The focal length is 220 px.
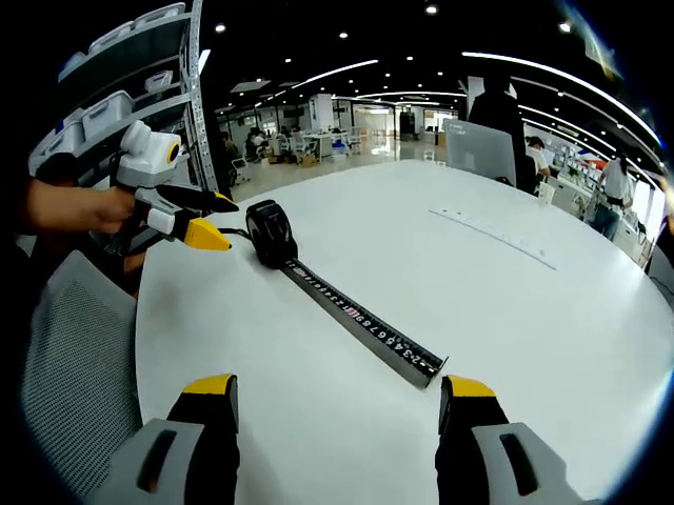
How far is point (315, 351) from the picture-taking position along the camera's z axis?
0.645 feet

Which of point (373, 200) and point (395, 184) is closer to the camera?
point (373, 200)

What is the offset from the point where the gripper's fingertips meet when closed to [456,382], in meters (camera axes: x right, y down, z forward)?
(0.057, -0.003, -0.032)

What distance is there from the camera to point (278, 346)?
0.664 feet

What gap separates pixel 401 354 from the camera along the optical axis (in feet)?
0.575

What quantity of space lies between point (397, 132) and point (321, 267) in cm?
594.5

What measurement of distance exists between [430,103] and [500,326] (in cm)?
663.1

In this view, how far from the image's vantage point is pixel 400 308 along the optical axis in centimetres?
23.1

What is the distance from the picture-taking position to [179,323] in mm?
229

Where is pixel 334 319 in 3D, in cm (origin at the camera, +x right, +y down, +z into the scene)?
(-0.6, 5.3, 22.7)

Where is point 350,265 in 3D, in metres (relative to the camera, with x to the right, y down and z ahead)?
(0.014, -0.004, 0.300)

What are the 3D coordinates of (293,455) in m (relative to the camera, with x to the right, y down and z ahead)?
(-0.034, 0.138, 0.119)

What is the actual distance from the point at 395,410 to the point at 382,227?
301 mm

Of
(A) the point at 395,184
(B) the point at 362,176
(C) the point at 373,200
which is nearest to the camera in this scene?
(C) the point at 373,200

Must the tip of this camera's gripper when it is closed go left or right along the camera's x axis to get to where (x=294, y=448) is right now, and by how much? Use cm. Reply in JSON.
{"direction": "left", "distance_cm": 3.8}

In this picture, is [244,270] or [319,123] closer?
[244,270]

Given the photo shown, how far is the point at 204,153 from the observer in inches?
30.53

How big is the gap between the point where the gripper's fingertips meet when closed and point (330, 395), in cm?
5.6

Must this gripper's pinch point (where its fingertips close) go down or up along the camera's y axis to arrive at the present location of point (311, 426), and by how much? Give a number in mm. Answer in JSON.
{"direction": "down", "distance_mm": 59}

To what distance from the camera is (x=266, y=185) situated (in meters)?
3.513

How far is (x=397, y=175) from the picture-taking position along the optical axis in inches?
27.11

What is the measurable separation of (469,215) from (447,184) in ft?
0.802

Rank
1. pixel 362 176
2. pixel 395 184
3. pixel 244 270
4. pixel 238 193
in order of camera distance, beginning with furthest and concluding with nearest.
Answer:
pixel 238 193, pixel 362 176, pixel 395 184, pixel 244 270

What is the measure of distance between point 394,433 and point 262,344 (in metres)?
0.148

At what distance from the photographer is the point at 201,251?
376 millimetres

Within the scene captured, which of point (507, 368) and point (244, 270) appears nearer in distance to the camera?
point (507, 368)

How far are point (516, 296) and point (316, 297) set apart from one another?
0.853 ft
